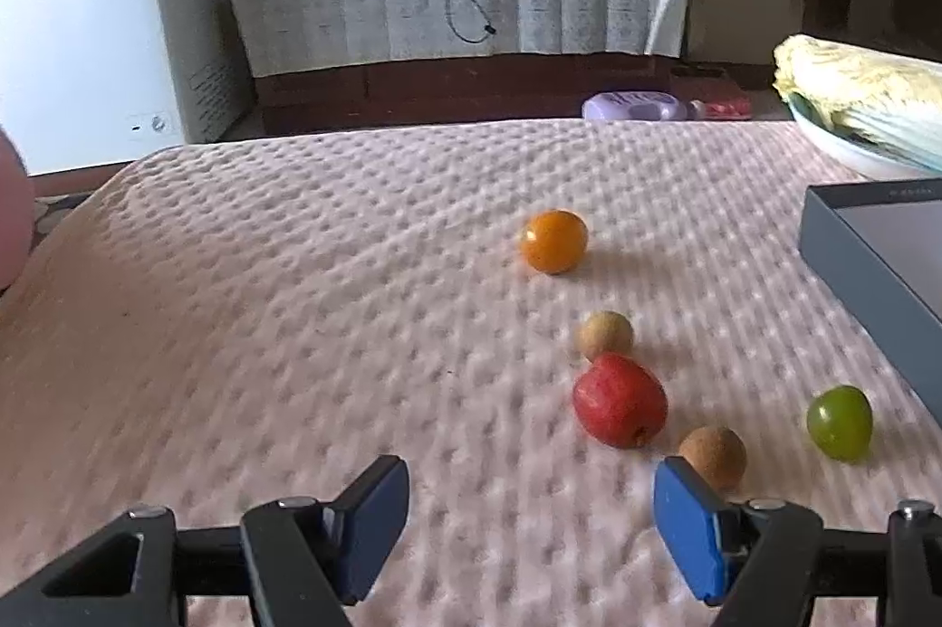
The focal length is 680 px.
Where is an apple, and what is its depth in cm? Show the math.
Pixel: (619, 399)
Endpoints: (584, 372), (655, 435)
Size in the image = sqrt((655 - 584)^2 + (435 - 372)^2) = 95 px
Real size: about 3.6 cm
Depth = focal length * real size / size in the image = 680 * 3.6 / 95 = 25.8 cm
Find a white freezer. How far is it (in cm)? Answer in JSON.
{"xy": [72, 17], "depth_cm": 131.8}
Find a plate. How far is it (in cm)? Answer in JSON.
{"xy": [851, 150], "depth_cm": 42.5}
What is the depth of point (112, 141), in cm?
153.7
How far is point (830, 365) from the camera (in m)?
0.291
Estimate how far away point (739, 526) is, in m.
0.104
